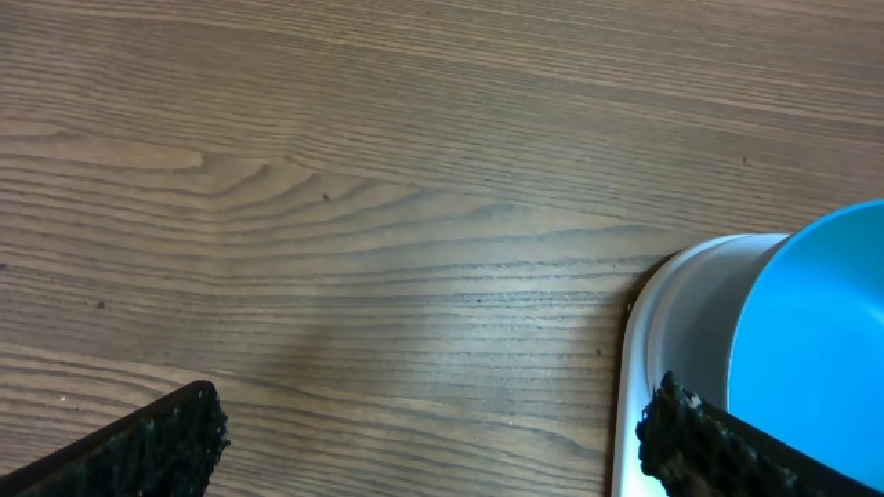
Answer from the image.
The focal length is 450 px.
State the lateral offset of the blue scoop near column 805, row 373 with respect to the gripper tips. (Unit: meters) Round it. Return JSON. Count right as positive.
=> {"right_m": 0.17}
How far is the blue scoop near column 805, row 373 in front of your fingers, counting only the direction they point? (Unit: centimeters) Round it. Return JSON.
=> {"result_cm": 9}
